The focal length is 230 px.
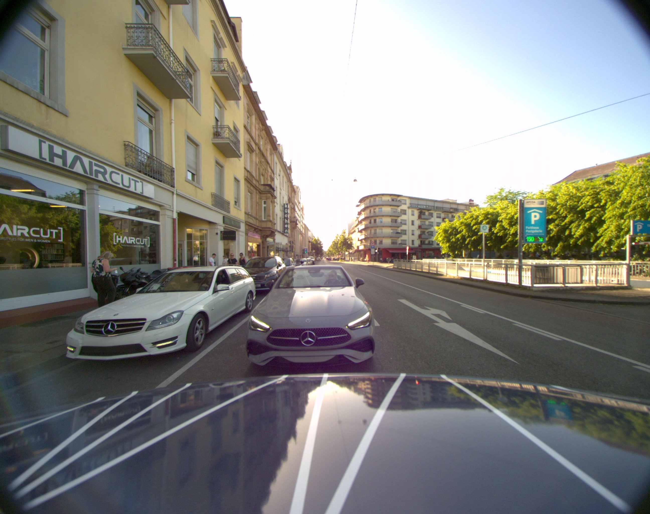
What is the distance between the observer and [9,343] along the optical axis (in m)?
4.33

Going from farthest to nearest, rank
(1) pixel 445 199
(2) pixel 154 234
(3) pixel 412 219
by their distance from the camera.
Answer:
(1) pixel 445 199 > (3) pixel 412 219 > (2) pixel 154 234

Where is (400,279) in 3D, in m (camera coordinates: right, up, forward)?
(5.22, -1.41, 16.13)

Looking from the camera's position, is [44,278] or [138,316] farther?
[44,278]

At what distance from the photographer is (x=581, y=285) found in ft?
31.3

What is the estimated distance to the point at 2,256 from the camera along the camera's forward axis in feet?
27.6

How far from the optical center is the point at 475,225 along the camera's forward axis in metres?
29.4

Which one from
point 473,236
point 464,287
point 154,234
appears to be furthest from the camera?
point 473,236

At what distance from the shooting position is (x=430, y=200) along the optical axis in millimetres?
67428

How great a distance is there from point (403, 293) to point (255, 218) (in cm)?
1644

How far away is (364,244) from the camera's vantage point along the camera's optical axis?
6356 centimetres

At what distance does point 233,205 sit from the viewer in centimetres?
1686

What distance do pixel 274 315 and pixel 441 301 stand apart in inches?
275

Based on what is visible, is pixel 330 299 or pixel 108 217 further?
pixel 108 217

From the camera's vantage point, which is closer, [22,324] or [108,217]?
[22,324]

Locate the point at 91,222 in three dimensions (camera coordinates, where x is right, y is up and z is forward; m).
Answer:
(-6.80, 1.07, 6.62)

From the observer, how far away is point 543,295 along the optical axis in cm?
906

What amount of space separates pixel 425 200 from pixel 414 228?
9.22 m

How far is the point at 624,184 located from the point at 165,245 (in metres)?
25.9

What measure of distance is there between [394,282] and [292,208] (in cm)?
3822

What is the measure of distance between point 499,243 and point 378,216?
36.7 meters

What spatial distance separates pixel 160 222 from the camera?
9.54 m

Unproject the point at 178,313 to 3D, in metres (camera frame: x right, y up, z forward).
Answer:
(-2.48, -0.91, 3.83)
